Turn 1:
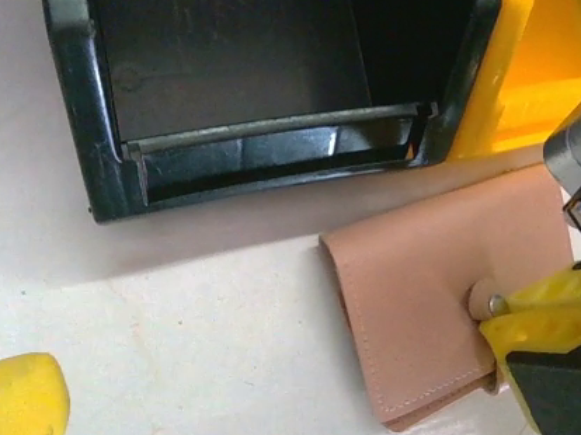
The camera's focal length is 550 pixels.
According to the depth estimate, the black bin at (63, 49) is 0.122 m from the camera.
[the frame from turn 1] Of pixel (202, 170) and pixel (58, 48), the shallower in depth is pixel (58, 48).
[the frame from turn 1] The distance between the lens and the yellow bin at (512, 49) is 0.164 m.
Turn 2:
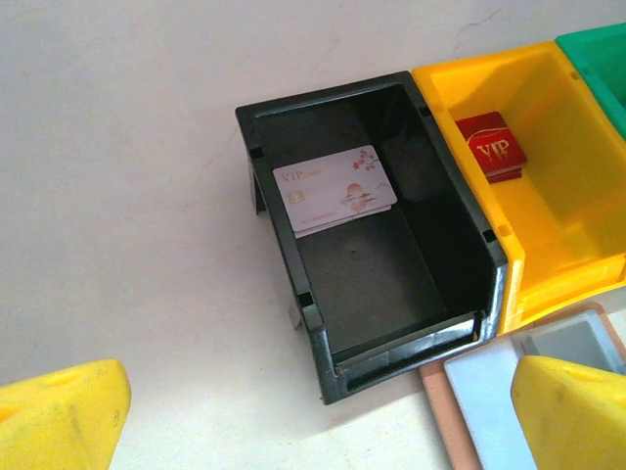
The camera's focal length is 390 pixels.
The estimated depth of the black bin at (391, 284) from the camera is 0.281 m.
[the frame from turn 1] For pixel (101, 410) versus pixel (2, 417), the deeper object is pixel (101, 410).
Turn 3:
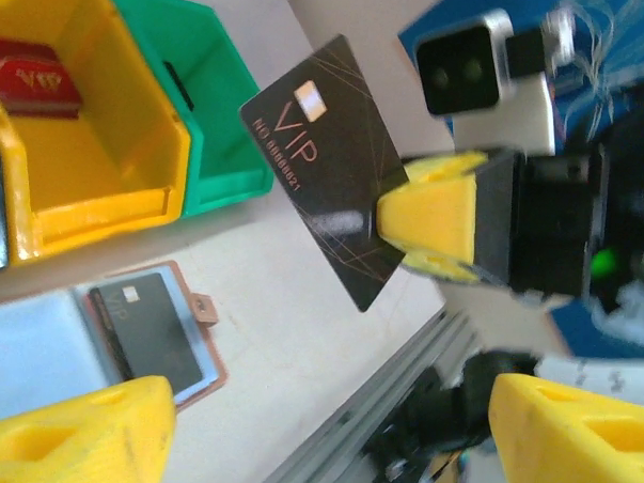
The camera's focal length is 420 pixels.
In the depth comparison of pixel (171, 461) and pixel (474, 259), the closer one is pixel (474, 259).
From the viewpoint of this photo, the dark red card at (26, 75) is 0.297 m away.
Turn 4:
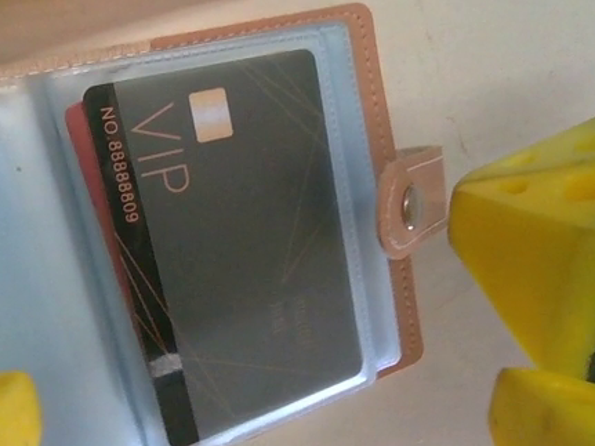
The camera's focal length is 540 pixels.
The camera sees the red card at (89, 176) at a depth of 0.110 m.
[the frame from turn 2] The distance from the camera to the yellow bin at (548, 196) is 0.315 m.
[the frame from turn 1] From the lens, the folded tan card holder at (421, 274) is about 0.213 m away.
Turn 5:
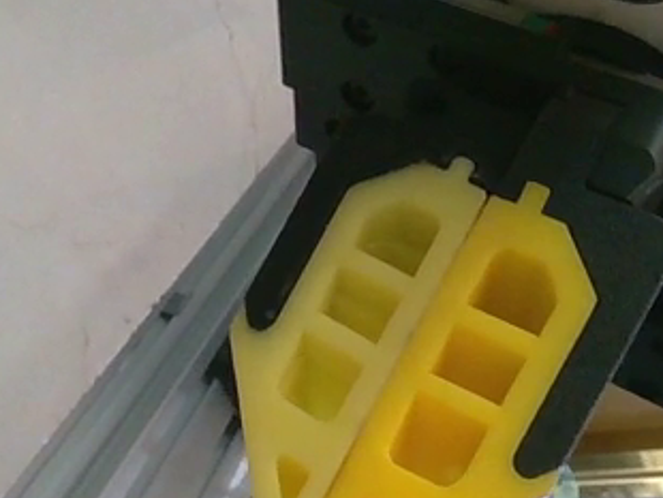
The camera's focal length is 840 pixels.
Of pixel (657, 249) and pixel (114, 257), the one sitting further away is pixel (114, 257).
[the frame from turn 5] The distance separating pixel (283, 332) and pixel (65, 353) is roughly 0.216 m.
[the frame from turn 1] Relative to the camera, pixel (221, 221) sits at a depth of 0.204 m.
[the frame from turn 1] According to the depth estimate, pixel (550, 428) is 0.177 m from the camera.
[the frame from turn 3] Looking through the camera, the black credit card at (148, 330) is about 0.287 m away.
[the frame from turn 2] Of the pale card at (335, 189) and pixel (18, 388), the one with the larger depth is the pale card at (335, 189).
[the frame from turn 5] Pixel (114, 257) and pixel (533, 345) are 0.263 m apart.
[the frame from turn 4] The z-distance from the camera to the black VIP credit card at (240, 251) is 0.127 m.
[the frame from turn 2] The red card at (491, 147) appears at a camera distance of 0.323 m.
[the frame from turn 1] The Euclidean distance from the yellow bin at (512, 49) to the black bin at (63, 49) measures 0.127 m.
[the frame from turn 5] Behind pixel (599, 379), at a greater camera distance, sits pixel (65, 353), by 0.201 m.
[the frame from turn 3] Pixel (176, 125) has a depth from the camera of 0.295 m.
